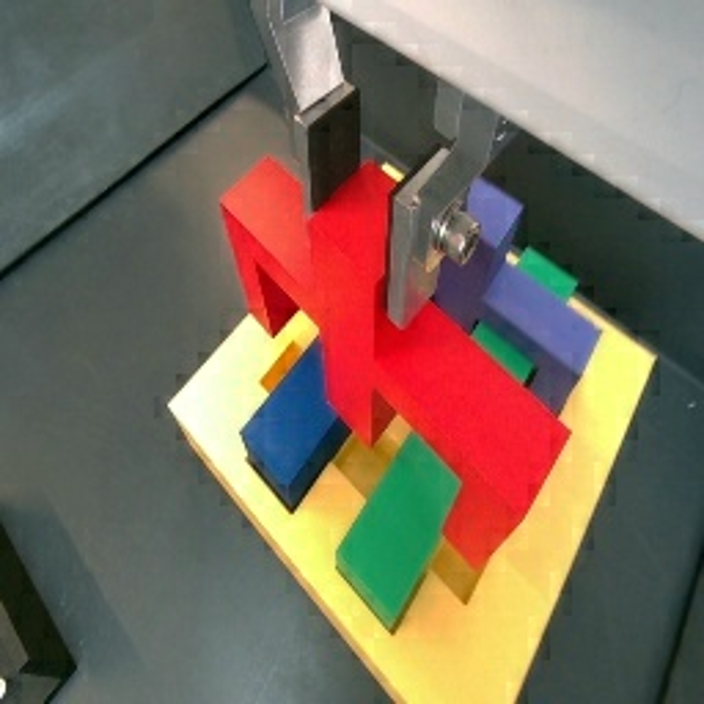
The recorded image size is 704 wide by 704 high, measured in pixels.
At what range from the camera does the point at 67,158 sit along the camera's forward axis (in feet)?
1.34

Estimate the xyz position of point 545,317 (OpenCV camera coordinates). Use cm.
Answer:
(11.7, -1.5, 24.8)

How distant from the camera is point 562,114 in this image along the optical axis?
6.6cm

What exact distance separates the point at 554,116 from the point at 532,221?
341mm

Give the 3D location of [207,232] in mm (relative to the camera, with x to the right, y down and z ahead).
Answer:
(-130, -85, 407)

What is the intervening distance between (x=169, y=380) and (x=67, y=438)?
8.0 cm

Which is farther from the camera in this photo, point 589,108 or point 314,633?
point 314,633

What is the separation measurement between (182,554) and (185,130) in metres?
0.34

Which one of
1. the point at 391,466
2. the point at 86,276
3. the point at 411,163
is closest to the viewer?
the point at 391,466

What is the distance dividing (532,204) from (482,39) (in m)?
0.34

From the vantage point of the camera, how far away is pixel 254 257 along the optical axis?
20.1 cm

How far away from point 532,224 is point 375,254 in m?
0.29

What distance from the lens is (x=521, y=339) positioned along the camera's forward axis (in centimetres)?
24.9

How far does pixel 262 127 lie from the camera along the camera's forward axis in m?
0.47

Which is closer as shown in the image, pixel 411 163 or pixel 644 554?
pixel 644 554

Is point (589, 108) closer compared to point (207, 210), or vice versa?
point (589, 108)

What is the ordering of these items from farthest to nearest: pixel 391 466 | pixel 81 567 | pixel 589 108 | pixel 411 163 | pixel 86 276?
pixel 411 163 > pixel 86 276 > pixel 81 567 > pixel 391 466 > pixel 589 108

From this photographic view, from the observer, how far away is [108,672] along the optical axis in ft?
0.86

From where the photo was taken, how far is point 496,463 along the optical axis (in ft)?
0.47

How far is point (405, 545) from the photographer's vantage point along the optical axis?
0.21m

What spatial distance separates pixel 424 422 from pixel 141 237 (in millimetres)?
348

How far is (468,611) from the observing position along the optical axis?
22.5 cm

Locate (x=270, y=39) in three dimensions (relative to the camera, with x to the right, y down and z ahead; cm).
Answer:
(-2.1, -6.7, 12.1)
